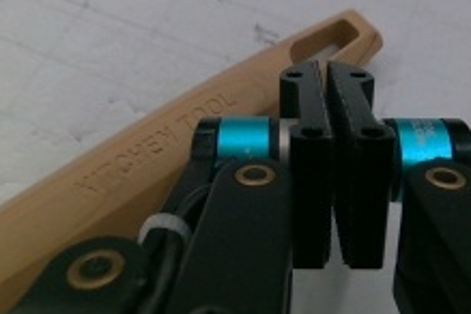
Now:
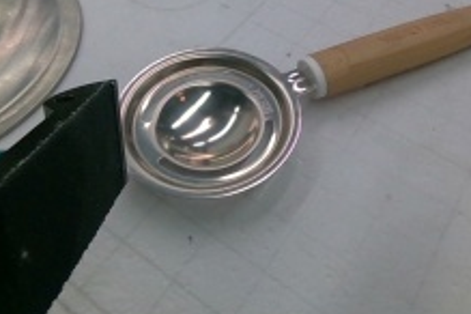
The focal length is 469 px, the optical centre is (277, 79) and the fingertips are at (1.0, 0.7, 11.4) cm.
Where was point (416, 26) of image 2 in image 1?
[164, 128]
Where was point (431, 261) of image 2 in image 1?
out of view
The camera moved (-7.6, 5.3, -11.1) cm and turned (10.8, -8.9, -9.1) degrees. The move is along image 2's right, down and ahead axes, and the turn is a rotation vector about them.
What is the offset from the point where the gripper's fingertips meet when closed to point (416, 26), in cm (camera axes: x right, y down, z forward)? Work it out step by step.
Match in image 1: (164, 128)
Lens distortion: small
Corrected for the turn = (164, 128) rotated by (-10.8, 8.9, 9.1) degrees = (223, 204)
Shift in x = 223 - 416 = -193 px
Pixels from centre = 223 - 277 = -54 px
Depth = (focal length * move right - pixels from centre * move ahead) / shift = (469 * (-7.6) - (-54) * (-11.1)) / (-193) = (-3564.4 - 599.4) / (-193) = -4163.8 / (-193) = 21.6 cm
Right of the camera = (x - centre x) * depth / focal length = (416 - 277) * 21.6 / 469 = 6.4 cm
Down from the camera = (y - centre y) * depth / focal length = (26 - 79) * 21.6 / 469 = -2.4 cm
From the fingertips = (right, down, depth) - fingertips = (6.4, -2.4, 21.6) - (1.0, 0.7, 11.4) = (5.4, -3.1, 10.2) cm
Is that point where the fingertips would close? no
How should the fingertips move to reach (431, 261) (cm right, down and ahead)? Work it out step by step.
Match in image 1: out of view, so can't triangulate
Depth by eye: about 16.4 cm
Right of the camera = (x - centre x) * depth / focal length = (431 - 277) * 16.4 / 469 = 5.4 cm
Down from the camera = (y - centre y) * depth / focal length = (261 - 79) * 16.4 / 469 = 6.4 cm
From the fingertips = (right, down, depth) - fingertips = (5.4, 6.4, 16.4) - (1.0, 0.7, 11.4) = (4.4, 5.7, 5.0) cm
Is that point where the fingertips would close? no
